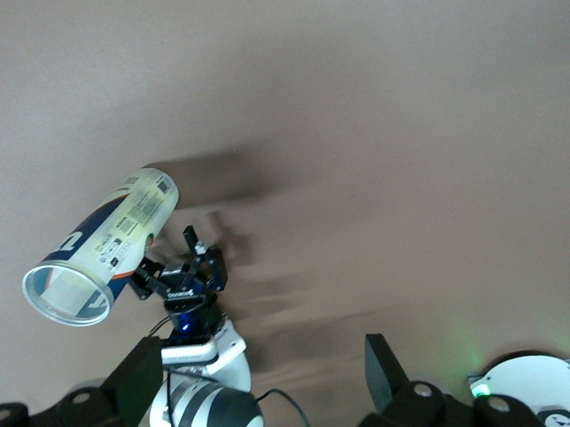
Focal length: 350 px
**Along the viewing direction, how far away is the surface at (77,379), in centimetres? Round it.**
77

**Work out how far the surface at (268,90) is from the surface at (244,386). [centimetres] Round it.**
40

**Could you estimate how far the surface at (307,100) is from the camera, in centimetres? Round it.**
40

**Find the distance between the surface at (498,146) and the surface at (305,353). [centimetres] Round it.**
47

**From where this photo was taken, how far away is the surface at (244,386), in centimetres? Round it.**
49

